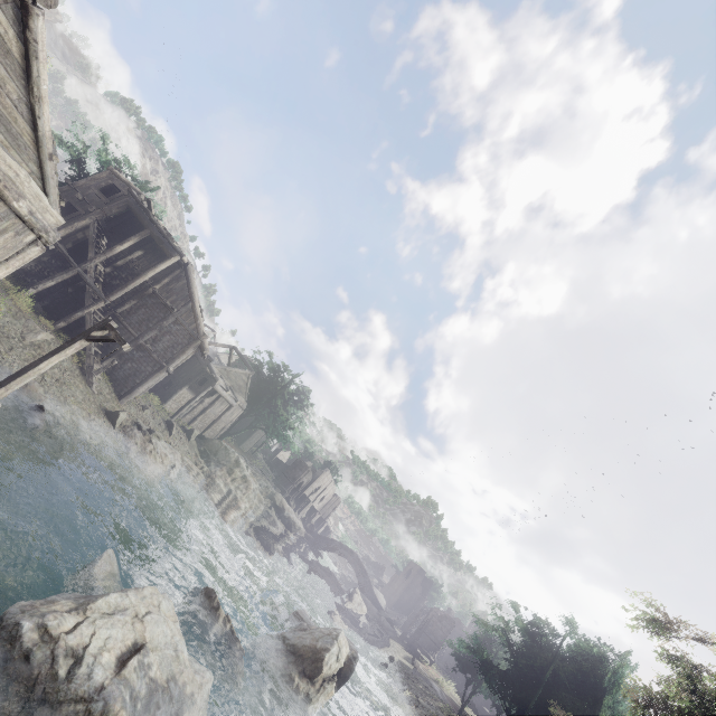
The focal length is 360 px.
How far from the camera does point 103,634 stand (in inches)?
320

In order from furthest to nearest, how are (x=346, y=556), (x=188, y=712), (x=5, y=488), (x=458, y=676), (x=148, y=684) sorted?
(x=458, y=676)
(x=346, y=556)
(x=5, y=488)
(x=188, y=712)
(x=148, y=684)

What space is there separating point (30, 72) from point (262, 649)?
20803 millimetres

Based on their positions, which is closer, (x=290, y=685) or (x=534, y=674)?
(x=290, y=685)

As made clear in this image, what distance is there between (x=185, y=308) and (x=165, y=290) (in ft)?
5.97

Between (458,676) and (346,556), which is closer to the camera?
(346,556)

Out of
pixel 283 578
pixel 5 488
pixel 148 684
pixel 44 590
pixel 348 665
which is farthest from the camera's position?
pixel 283 578

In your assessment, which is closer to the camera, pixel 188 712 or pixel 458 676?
pixel 188 712

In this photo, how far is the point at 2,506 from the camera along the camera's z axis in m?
10.8

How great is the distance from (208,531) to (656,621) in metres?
24.3

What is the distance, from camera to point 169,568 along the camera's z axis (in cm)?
1666

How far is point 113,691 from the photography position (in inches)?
281

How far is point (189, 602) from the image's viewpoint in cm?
1451

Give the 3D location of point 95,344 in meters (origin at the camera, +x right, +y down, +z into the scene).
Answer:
(-17.01, -0.91, 23.22)

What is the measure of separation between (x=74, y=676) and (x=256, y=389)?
1604 inches

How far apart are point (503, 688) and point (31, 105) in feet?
129

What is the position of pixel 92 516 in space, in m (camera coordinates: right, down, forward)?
(-10.65, 6.35, 14.35)

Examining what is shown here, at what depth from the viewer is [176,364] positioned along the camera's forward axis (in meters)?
27.1

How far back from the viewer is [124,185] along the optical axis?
2353 cm

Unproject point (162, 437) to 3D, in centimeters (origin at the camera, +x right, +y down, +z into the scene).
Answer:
(-1336, 547, 2450)

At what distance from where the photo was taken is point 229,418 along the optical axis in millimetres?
40812

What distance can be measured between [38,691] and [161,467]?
17.6m

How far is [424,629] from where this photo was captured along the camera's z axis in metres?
50.5
